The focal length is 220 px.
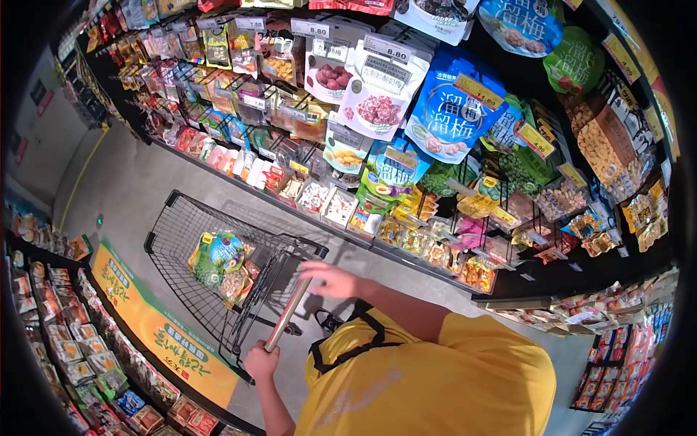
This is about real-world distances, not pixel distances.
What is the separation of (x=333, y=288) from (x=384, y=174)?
0.437 meters

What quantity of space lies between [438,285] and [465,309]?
316mm

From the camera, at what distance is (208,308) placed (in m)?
0.699

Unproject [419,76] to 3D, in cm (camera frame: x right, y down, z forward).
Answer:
(15.6, -29.0, 39.1)

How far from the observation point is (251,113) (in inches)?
32.25

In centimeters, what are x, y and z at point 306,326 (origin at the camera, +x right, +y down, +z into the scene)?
(-24.6, 71.0, 127.1)

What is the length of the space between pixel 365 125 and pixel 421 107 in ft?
0.501

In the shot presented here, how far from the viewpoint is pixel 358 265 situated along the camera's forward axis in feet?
4.773

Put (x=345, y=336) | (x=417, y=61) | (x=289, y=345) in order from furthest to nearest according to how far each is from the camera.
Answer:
(x=289, y=345)
(x=345, y=336)
(x=417, y=61)

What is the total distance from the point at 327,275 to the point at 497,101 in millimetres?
504

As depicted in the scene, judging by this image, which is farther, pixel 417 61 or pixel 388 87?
pixel 388 87

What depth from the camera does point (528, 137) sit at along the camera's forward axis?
0.316 m

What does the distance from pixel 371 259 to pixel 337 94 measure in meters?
1.111

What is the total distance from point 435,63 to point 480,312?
5.610ft

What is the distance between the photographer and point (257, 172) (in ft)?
4.437

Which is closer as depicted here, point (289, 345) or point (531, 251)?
point (531, 251)

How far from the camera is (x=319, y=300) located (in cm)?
134.0

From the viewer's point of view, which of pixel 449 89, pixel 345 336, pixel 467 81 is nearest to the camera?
pixel 467 81

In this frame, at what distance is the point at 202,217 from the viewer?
101.3cm

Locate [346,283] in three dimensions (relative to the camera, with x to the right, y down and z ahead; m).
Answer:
(0.002, 0.154, 0.474)

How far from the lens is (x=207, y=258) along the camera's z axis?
0.898m

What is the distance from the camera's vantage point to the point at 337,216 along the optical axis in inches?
52.80

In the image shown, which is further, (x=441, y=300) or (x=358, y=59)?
(x=441, y=300)
